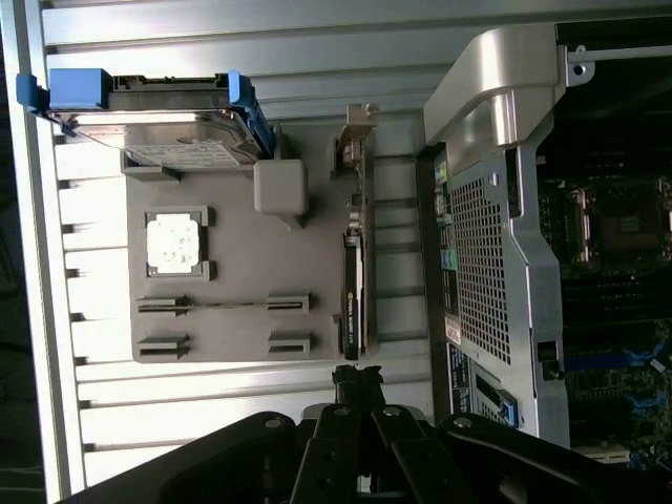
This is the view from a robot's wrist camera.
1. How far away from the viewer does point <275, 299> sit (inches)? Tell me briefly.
Around 13.5 inches.
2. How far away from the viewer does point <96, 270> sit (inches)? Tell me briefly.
Around 14.6 inches.
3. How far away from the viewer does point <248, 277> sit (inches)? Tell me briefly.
Around 14.4 inches.
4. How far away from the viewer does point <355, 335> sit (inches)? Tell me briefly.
Around 11.6 inches.
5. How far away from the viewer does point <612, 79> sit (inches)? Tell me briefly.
Around 9.6 inches.
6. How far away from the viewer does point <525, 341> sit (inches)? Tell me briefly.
Around 8.3 inches.
